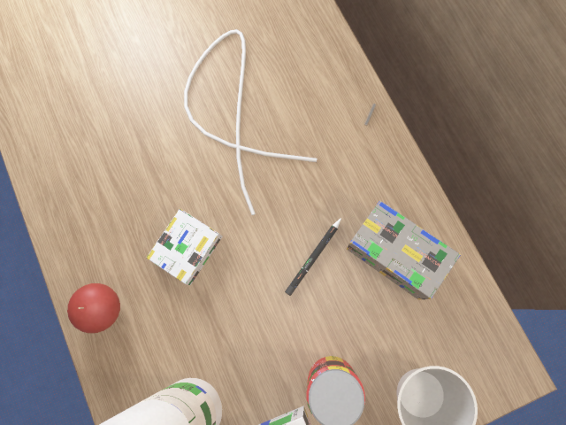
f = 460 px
Estimate how far from the lens the box at column 184, row 247 is.
(A) 65 cm
(B) 270 cm
(C) 132 cm
A
Would point column 292, row 294 be more than 100 cm from the camera in this shot?
(A) Yes
(B) No
B
Which one's further back, the pen at column 312, row 258 or point column 65, row 3?
(A) point column 65, row 3
(B) the pen at column 312, row 258
A
Taking depth into account, what's the distance between point column 119, row 344 and the box at column 184, row 247?
(A) 116 cm
(B) 17 cm
(C) 61 cm
(D) 32 cm
B
i need the depth for the cup at column 435, row 397
(A) 61 cm
(B) 29 cm
A
